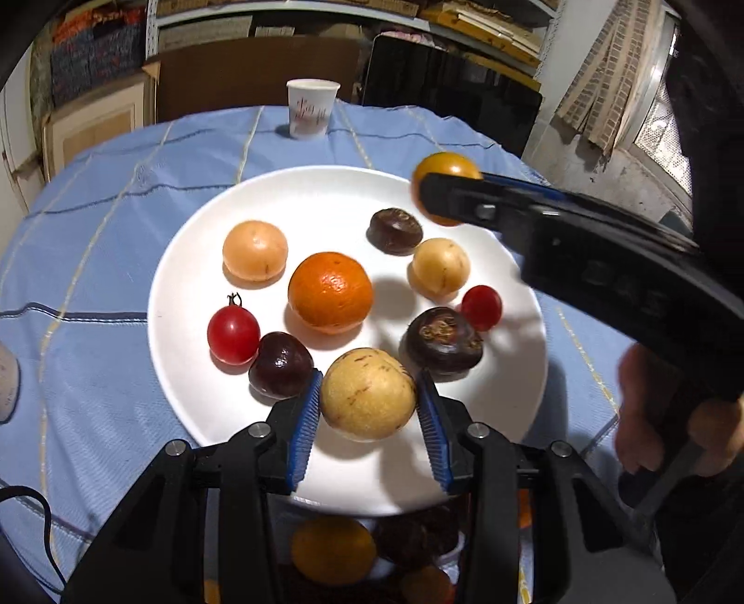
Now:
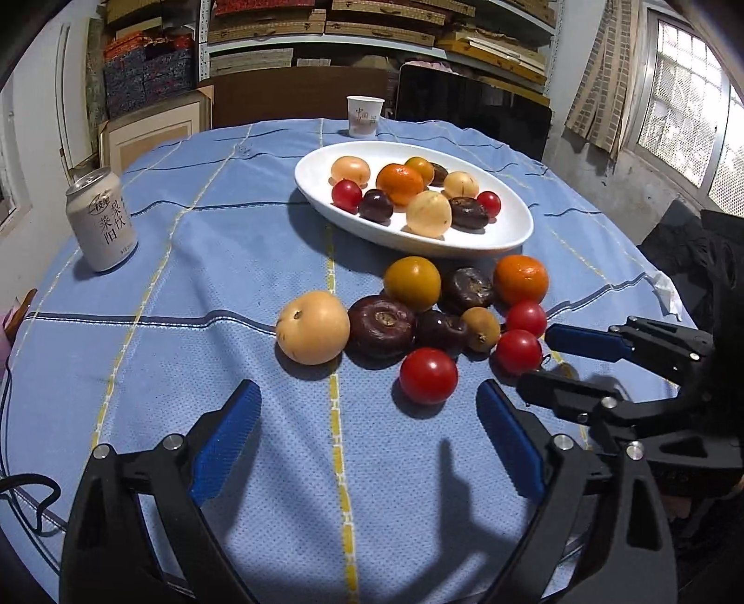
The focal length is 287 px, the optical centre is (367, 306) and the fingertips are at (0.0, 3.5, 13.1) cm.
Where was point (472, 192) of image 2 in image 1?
[458, 282]
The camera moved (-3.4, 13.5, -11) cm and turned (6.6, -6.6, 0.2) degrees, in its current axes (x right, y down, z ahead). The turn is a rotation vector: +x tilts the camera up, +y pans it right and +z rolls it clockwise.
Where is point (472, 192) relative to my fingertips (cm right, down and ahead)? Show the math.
In image 1: (458, 282)
Lens distortion: too large to triangulate
Depth ≈ 29.2 cm
Right of the camera ≈ 11.9 cm
Down from the camera ≈ -13.0 cm
Offset = (right, down, depth) - fingertips = (11.9, -13.0, 29.2) - (0.0, 3.5, 13.1) = (11.9, -16.5, 16.1) cm
Between the fingers? no
